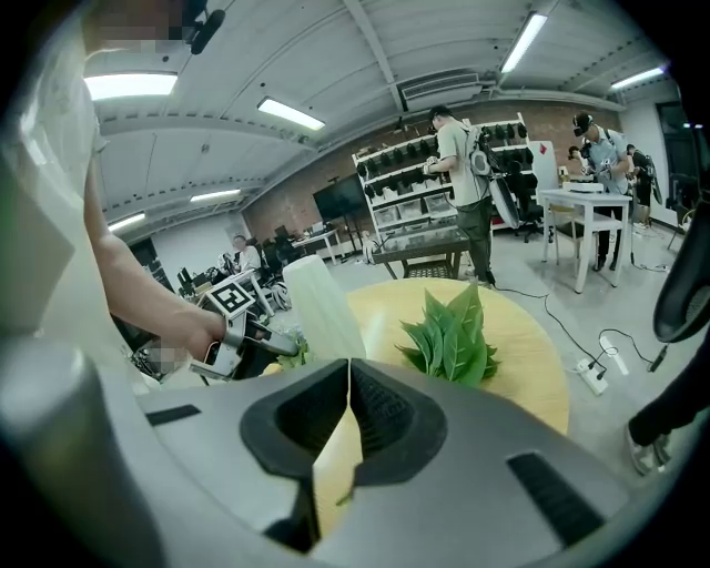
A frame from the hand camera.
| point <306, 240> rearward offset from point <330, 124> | 4.5 feet |
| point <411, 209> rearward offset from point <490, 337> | 8.3 feet |
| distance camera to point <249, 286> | 7.7 feet |
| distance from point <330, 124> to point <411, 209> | 7.7 feet |
